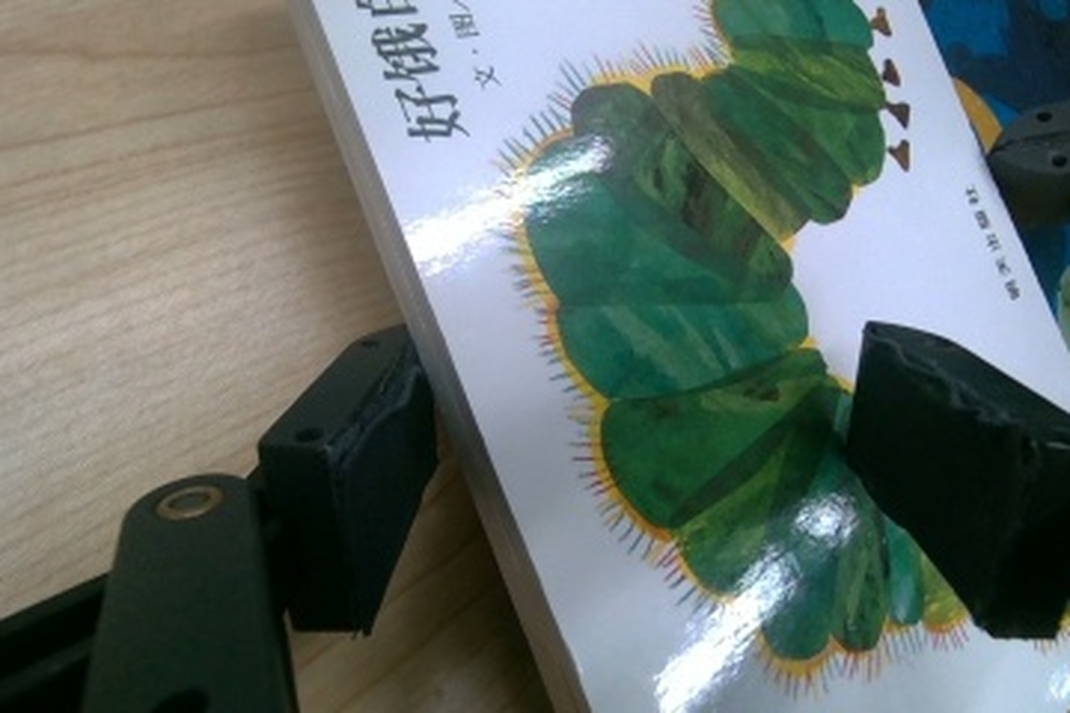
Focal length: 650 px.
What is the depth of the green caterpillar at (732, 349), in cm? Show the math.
Actual span ≈ 8.3 cm
Edges: (701, 68), (766, 650)
Apparent span = √((766 - 701)² + (650 - 68)²) = 586 px
Distance = focal length · actual span / apparent span = 650 · 8.3 / 586 = 9.2 cm
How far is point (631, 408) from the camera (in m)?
0.082
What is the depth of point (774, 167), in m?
0.100
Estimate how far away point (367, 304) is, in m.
0.117
